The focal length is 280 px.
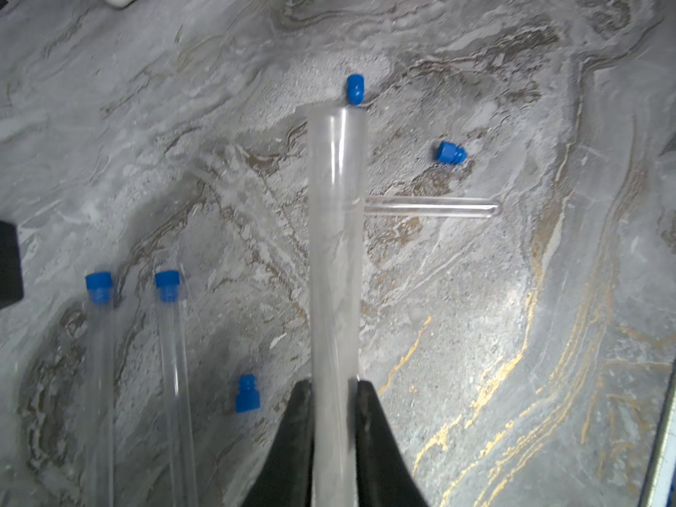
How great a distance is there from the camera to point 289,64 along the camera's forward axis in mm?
266

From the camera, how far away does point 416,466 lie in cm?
19.0

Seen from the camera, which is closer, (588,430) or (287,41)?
(588,430)

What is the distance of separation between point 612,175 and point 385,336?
0.717 feet

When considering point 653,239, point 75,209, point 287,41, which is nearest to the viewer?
point 653,239

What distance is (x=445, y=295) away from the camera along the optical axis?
0.694 feet

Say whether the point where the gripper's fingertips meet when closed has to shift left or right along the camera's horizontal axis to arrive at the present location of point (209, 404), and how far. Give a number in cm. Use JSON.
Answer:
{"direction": "left", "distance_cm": 9.1}

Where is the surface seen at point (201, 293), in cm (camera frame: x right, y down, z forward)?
(-10.6, 2.9, 22.2)

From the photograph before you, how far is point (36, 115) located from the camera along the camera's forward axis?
0.888 feet

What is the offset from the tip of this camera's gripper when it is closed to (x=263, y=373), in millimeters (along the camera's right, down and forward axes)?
(-54, 34, 110)

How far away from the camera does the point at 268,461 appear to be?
68 mm

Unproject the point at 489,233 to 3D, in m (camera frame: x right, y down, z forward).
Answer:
(0.118, -0.015, 0.220)

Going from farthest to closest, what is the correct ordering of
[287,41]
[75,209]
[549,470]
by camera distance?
[287,41]
[75,209]
[549,470]

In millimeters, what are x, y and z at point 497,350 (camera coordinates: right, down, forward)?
(111, 63, 202)

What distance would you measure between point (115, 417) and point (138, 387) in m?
0.022

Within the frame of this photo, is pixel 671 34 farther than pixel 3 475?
Yes

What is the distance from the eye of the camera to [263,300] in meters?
0.219

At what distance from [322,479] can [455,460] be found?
156mm

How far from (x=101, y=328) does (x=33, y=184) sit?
15.2cm

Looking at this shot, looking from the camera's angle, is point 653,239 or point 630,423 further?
point 653,239

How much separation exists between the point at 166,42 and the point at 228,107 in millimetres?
109

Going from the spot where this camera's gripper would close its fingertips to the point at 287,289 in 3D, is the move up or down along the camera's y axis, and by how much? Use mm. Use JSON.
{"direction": "up", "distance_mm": 21}

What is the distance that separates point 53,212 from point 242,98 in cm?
18.9

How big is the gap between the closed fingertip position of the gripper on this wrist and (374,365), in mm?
113

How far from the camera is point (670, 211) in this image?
0.216 meters

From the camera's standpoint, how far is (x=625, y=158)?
0.744ft

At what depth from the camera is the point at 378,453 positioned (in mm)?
67
